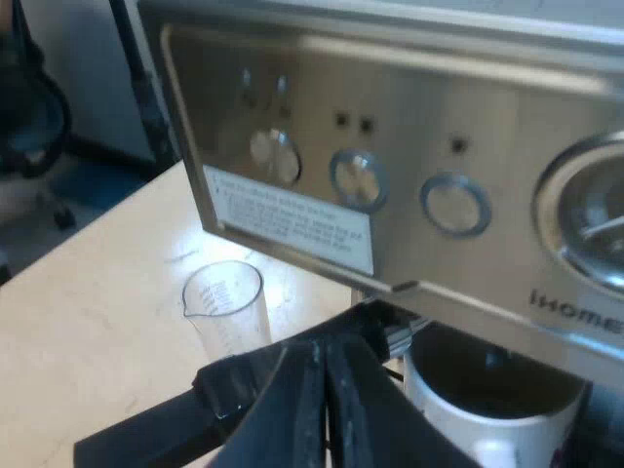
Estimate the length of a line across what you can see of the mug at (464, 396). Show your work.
Actual span ≈ 7.9 cm
Endpoints: (405, 373), (568, 437)
Span in pixels = √((568 - 405)² + (437 - 373)²) = 175 px
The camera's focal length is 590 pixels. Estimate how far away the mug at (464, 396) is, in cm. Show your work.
Distance = focal length · actual span / span in pixels = 590 · 7.9 / 175 = 26.6 cm
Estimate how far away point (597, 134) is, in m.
0.130
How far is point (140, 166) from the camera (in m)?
2.155
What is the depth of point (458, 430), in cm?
25.9
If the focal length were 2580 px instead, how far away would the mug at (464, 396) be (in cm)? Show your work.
Distance = focal length · actual span / span in pixels = 2580 · 7.9 / 175 = 116.5 cm
